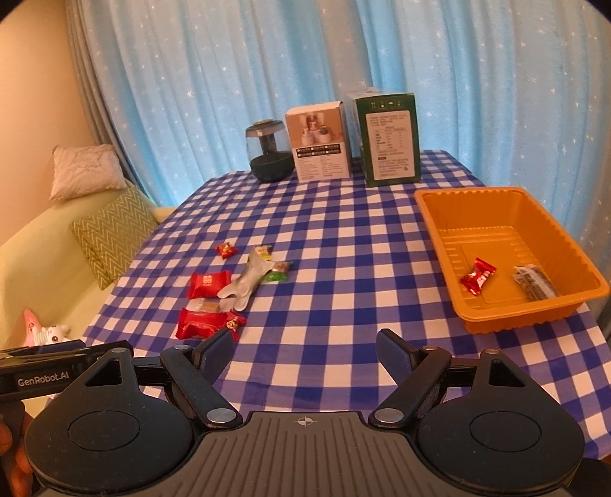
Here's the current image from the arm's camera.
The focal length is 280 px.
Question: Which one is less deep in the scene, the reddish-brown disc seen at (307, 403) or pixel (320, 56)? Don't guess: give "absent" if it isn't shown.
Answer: absent

Question: What is the distance between the camera and the orange plastic tray seen at (427, 213) in centimetres? Don't guess: give "absent" if it isn't shown.
Answer: 37.0 cm

